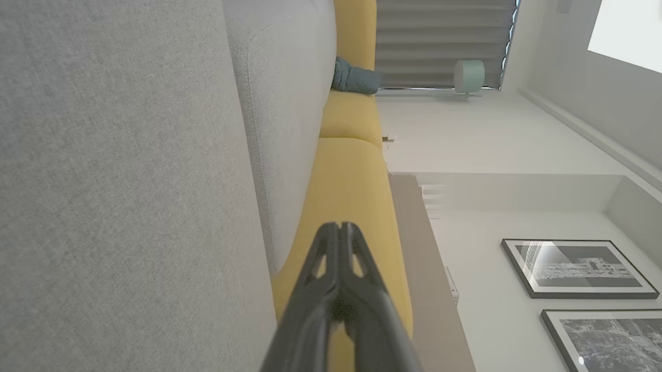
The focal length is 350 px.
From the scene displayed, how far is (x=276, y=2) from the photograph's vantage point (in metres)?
0.95

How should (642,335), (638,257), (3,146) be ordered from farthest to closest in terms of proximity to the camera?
1. (638,257)
2. (642,335)
3. (3,146)

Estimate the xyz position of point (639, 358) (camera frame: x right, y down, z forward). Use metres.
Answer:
(1.231, 0.689, 1.264)

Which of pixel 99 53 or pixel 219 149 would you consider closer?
pixel 99 53

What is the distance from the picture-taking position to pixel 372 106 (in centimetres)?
228.7

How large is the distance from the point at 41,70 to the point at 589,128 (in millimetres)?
3303

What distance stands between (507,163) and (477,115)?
97.7 centimetres

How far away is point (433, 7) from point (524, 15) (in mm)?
919

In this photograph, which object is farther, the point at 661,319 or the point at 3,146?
the point at 661,319

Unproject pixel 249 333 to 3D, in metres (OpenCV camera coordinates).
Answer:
(-0.096, 0.173, 0.395)

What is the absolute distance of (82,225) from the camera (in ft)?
0.53

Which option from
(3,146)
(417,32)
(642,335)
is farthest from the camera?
(417,32)

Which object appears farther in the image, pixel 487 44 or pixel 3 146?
pixel 487 44

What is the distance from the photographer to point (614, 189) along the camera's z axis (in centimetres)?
209.1

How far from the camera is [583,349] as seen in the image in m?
1.31

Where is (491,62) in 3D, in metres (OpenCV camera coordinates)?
(1.717, -1.323, 3.686)

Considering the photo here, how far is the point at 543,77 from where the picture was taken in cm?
339.7

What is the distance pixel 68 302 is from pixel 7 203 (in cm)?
5.3

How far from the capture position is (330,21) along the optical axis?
2.09 metres

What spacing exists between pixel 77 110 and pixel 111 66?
0.121ft

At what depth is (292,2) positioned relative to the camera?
3.555 ft

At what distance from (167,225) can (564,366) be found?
1.62 meters

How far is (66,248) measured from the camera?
0.15 m
